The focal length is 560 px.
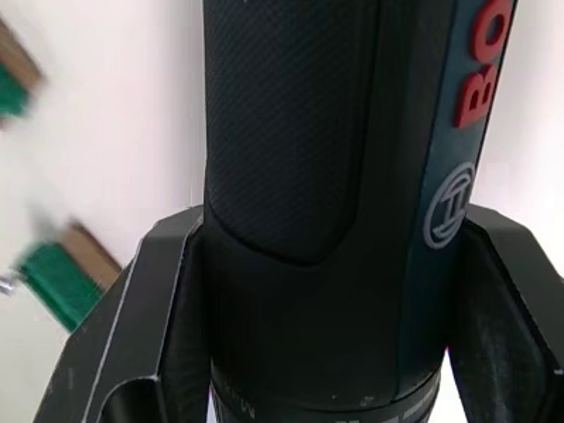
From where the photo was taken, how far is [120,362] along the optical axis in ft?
0.202

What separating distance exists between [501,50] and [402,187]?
2.0cm

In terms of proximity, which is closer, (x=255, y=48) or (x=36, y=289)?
(x=255, y=48)

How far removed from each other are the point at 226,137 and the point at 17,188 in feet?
0.539

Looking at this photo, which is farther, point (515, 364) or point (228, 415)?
point (228, 415)

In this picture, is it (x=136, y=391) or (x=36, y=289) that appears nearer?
(x=136, y=391)

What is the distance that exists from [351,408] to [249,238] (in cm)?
2.9

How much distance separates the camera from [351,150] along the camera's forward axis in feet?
0.200

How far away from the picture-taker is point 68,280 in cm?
18.6

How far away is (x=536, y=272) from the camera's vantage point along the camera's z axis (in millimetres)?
70

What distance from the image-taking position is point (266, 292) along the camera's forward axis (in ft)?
0.240

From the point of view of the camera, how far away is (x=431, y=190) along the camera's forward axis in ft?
0.213

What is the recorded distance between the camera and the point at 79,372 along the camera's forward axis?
0.062 m

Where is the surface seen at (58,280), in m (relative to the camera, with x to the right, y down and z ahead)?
(-0.074, 0.023, 0.185)

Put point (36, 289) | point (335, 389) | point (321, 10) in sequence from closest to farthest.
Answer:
point (321, 10) < point (335, 389) < point (36, 289)

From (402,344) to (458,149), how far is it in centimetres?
2.8

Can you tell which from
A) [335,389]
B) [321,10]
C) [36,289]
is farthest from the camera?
[36,289]

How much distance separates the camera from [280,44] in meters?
0.059

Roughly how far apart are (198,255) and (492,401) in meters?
0.044

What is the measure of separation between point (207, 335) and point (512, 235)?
4.7 centimetres

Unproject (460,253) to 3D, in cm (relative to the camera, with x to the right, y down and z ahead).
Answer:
(2.5, 0.6, 8.0)

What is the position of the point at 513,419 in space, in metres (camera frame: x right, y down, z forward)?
(0.028, 0.025, 0.067)

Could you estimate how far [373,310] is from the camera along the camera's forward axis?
71mm
